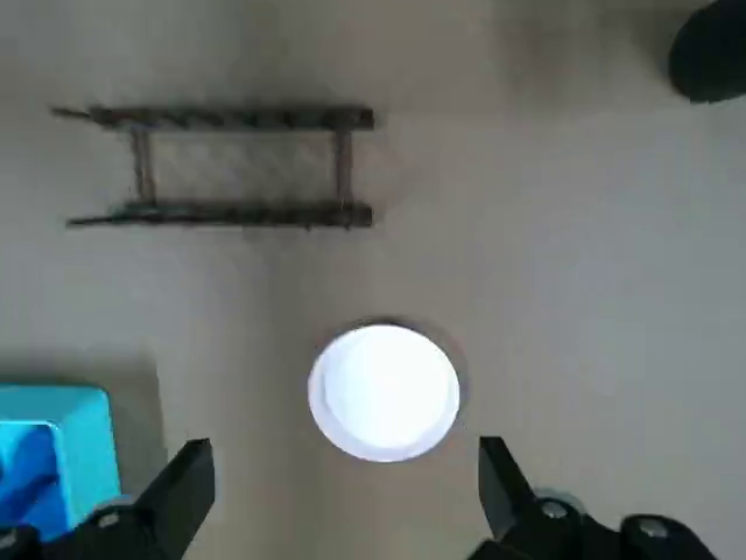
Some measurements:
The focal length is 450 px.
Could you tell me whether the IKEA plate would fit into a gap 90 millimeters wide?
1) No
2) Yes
1

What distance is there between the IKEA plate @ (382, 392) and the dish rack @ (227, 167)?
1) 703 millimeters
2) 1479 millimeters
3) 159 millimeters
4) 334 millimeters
4

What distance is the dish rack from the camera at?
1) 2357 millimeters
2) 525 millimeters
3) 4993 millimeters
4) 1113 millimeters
2

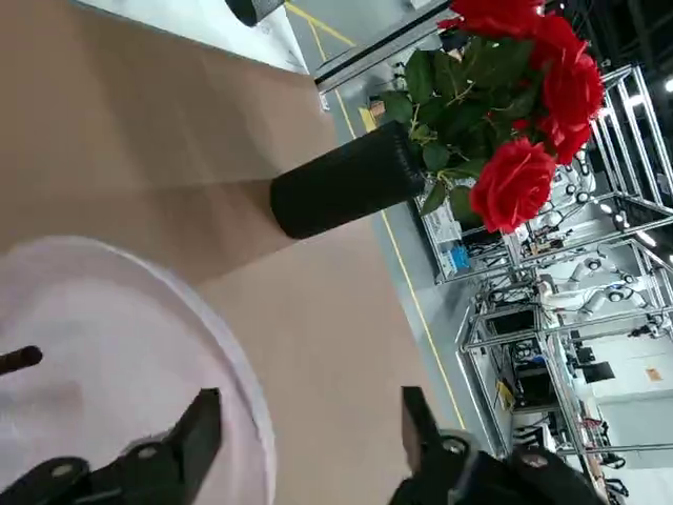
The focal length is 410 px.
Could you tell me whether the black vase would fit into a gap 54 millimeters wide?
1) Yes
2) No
2

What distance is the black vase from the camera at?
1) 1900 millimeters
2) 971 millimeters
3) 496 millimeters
3

